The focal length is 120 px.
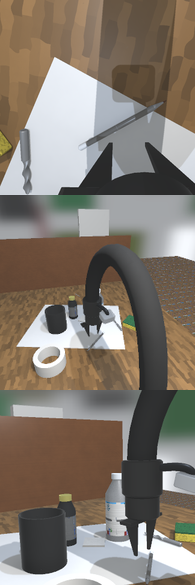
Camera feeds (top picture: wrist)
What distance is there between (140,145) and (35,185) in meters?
0.183

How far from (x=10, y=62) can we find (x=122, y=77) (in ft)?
0.488

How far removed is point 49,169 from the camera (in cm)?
19.8

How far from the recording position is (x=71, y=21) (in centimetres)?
15.2

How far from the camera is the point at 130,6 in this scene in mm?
138

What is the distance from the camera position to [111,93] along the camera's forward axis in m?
0.160

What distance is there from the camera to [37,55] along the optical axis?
16.6 cm

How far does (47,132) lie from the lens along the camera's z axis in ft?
0.608

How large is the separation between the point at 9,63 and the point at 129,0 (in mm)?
171

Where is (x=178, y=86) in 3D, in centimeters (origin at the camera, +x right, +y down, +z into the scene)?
(10.8, -1.4, 14.6)

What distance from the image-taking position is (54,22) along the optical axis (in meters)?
0.155

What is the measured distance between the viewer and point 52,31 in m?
0.157

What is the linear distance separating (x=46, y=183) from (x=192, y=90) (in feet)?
0.854

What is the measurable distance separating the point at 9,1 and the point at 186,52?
223 millimetres

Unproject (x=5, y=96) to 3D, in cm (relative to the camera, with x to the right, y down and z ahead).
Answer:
(-12.4, -0.1, 18.4)

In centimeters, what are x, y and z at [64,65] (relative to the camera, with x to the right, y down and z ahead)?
(-4.1, -4.2, 16.2)

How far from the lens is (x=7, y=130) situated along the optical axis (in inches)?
7.69
